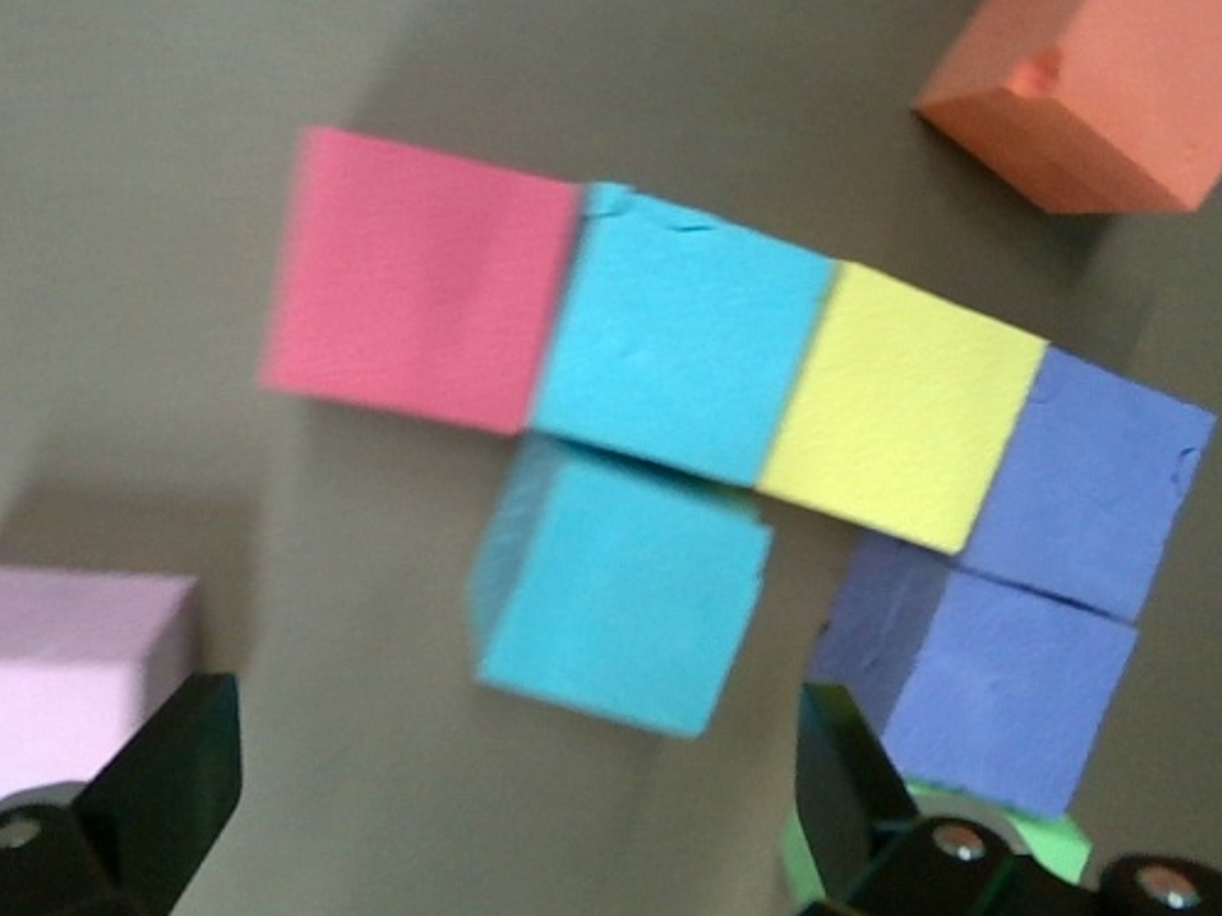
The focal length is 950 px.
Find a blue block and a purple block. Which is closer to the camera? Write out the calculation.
Blue block: at (689, 312), depth ~ 22.2 cm
Purple block: at (983, 682), depth ~ 25.4 cm
Compare the depths: 22.2 < 25.4
Closer to the camera: blue block
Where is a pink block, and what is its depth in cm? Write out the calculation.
Location: (422, 258)
Edge pixels: (281, 254), (555, 309)
Apparent size = sqrt((555 - 281)**2 + (309 - 254)**2) = 279 px
True size ~ 6.2 cm
Distance from the camera = focal length * true size / apparent size = 950 * 6.2 / 279 = 21.1 cm
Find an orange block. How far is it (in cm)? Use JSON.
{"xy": [1137, 37], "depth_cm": 23.2}
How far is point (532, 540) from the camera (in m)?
0.229
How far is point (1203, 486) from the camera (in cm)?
32.7
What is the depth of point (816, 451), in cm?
23.1
